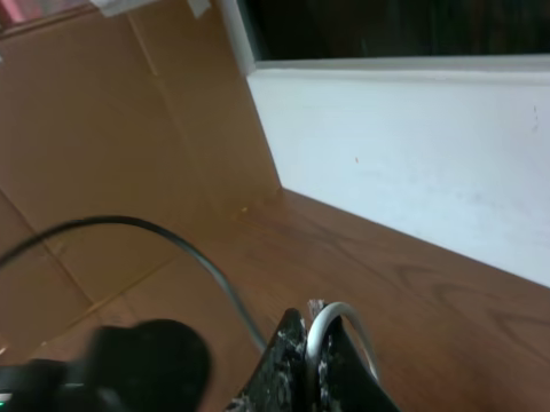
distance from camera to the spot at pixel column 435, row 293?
That's 0.670 meters.
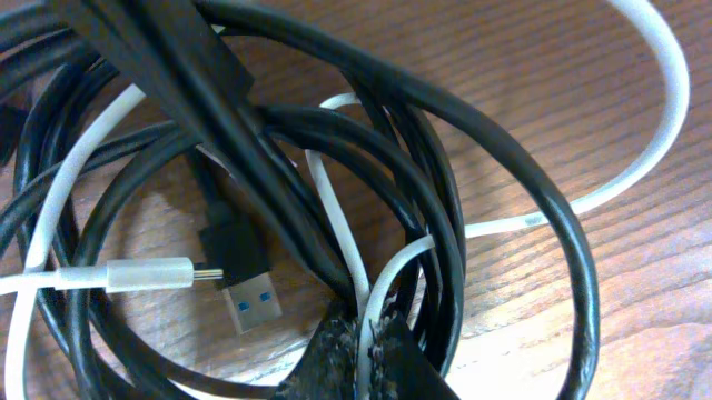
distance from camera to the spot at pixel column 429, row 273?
That's 0.100 meters.
